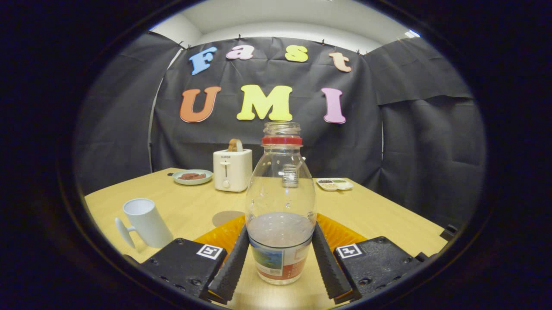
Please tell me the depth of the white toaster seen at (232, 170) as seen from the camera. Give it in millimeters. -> 485
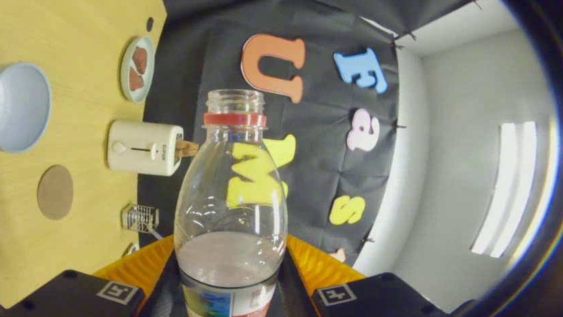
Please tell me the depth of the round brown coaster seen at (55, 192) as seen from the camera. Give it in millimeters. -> 226
